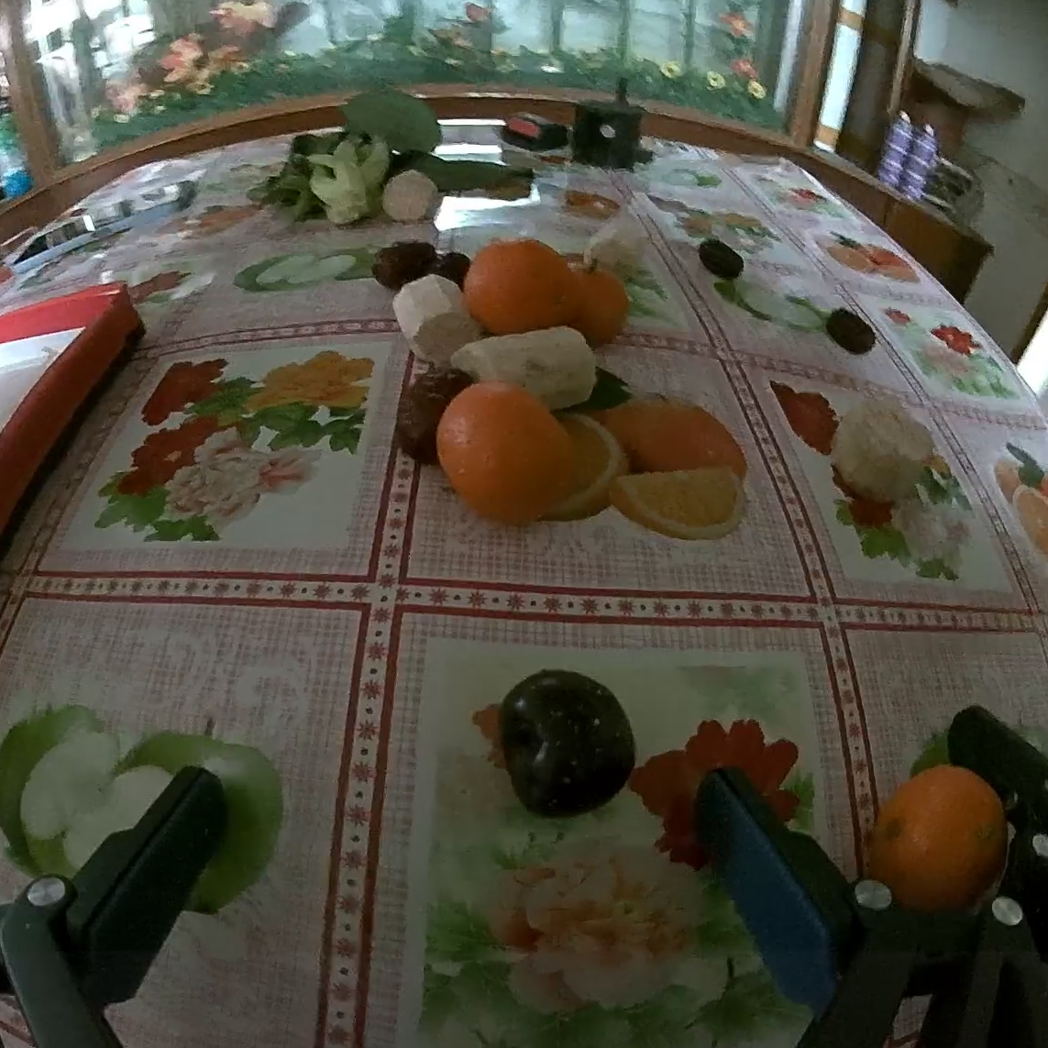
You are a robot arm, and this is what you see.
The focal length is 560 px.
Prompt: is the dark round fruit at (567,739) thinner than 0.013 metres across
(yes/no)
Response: No.

